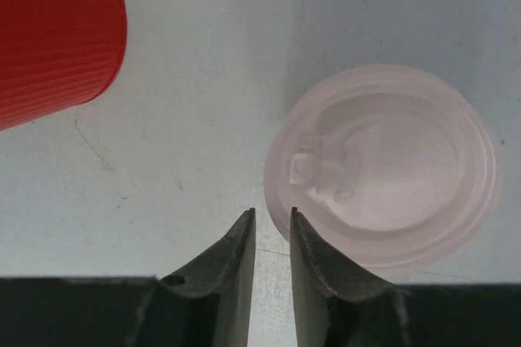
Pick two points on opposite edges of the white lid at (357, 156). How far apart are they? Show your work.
True size ≈ 9.4 cm
Opposite edges: (283, 128), (493, 208)
Size in the image = √((493 - 283)² + (208 - 128)²) = 225 px
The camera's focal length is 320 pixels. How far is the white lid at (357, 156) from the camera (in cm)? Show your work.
Depth = focal length × true size / size in the image = 320 × 9.4 / 225 = 13.4 cm
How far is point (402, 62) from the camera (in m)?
0.147
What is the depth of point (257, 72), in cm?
16.3
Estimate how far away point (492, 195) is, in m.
0.132
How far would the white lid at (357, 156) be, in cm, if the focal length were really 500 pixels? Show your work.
Depth = focal length × true size / size in the image = 500 × 9.4 / 225 = 20.9 cm
